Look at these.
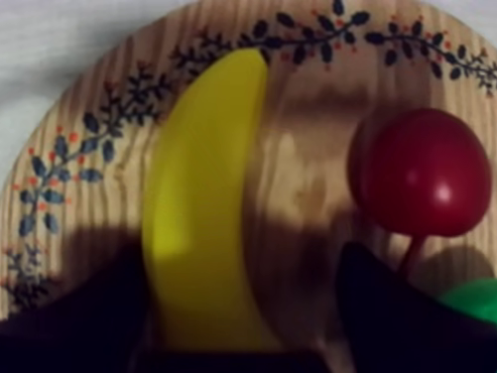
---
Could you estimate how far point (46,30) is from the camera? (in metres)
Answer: 0.122 m.
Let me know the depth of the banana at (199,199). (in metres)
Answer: 0.108 m.
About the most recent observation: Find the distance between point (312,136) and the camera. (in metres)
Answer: 0.139 m.
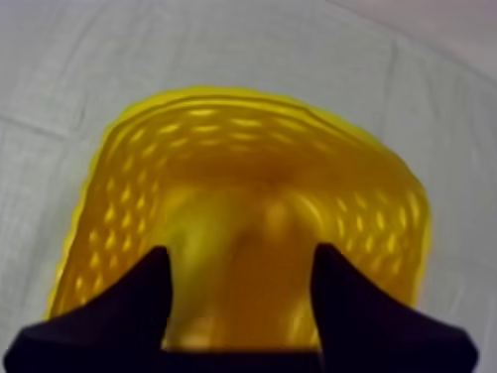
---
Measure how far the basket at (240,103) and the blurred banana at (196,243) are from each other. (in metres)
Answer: 0.118 m.
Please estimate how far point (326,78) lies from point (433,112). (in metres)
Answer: 0.103 m.
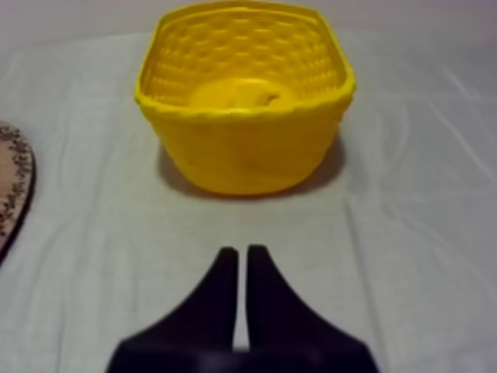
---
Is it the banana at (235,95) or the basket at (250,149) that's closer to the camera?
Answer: The basket.
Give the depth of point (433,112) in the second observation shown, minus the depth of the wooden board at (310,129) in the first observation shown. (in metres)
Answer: 0.171 m.
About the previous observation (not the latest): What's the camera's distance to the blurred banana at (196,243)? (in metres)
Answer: 0.269 m.
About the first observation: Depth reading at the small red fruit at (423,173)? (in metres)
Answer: 0.106 m.
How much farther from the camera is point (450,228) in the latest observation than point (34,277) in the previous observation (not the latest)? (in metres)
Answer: 0.057 m.
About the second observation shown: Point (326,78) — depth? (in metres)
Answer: 0.305 m.
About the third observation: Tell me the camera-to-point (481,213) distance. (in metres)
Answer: 0.326 m.
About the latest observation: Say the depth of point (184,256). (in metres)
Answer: 0.304 m.
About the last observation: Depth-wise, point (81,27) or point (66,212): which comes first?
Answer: Point (66,212).
